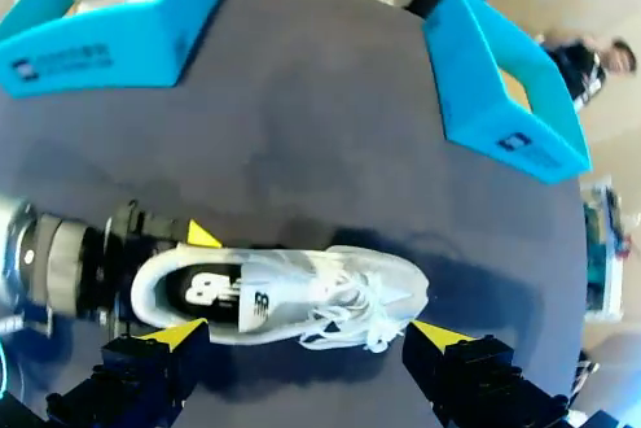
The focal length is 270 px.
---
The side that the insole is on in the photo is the left.
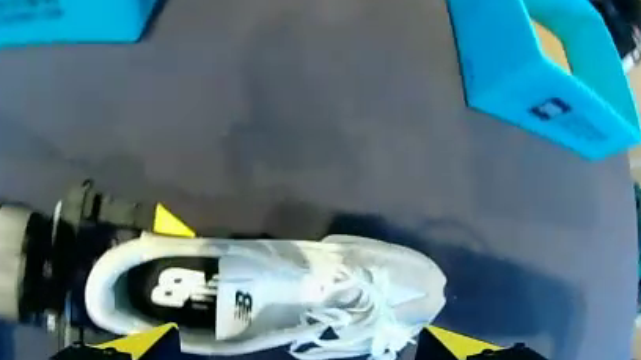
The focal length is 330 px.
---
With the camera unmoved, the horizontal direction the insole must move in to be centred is right.
